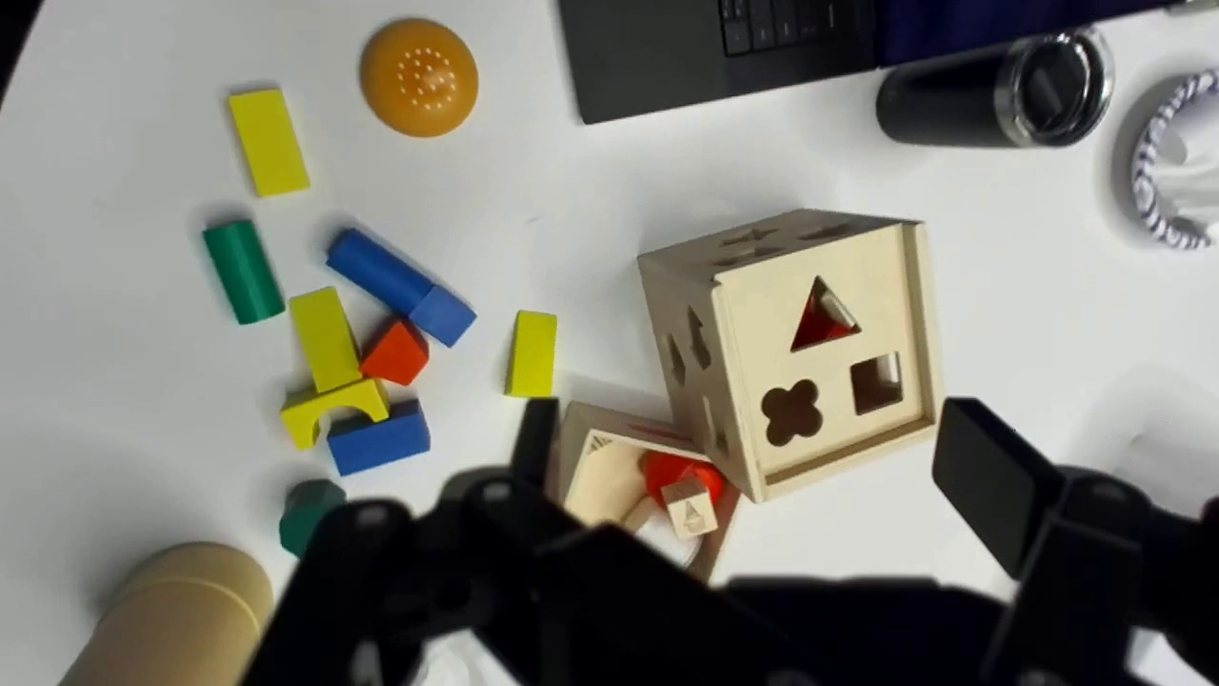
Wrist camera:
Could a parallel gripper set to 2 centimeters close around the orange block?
no

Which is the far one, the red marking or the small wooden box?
the red marking

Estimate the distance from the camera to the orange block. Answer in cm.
45.5 centimeters

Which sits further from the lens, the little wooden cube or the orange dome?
the little wooden cube

